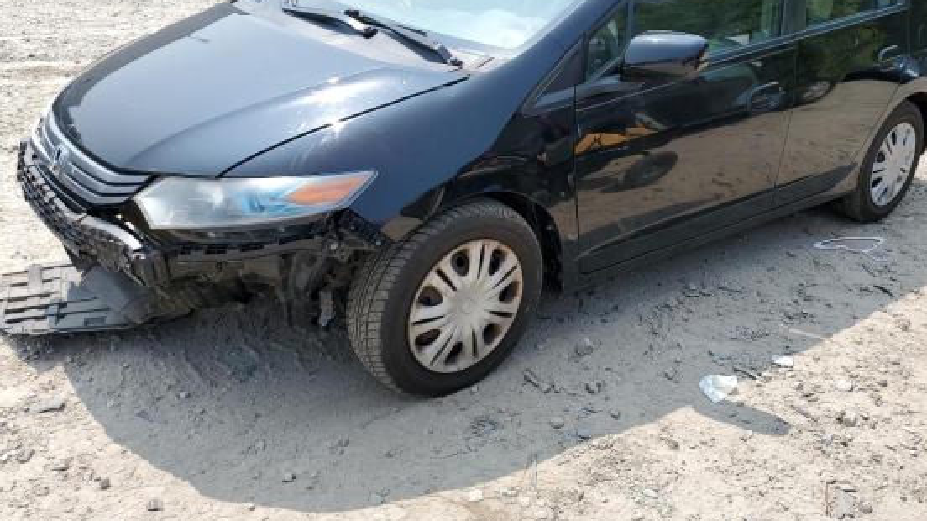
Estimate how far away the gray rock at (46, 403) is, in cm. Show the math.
Opposite edges: (29, 408), (66, 401)
Physical size ~ 12.4 cm
Size in the image = sqrt((66 - 29)**2 + (408 - 401)**2) = 38 px
Focal length ~ 930 px
Depth = focal length * physical size / size in the image = 930 * 12.4 / 38 = 303.5 cm
